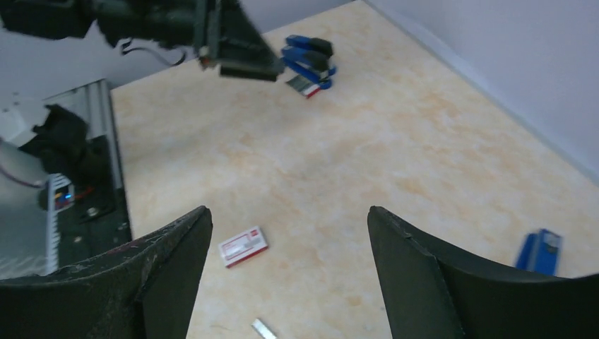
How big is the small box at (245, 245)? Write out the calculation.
Actual span ≈ 6.8 cm
Edges: (222, 257), (263, 236)
Span in the image = sqrt((263 - 222)^2 + (257 - 236)^2) = 46 px
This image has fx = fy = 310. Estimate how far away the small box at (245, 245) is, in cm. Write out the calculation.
Distance = focal length * actual span / span in the image = 310 * 6.8 / 46 = 45.8 cm
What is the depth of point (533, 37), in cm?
49.8
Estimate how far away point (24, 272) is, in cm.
48.3
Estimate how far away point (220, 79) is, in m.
0.710
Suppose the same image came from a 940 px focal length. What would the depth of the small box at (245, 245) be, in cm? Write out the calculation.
Distance = focal length * actual span / span in the image = 940 * 6.8 / 46 = 139.0 cm
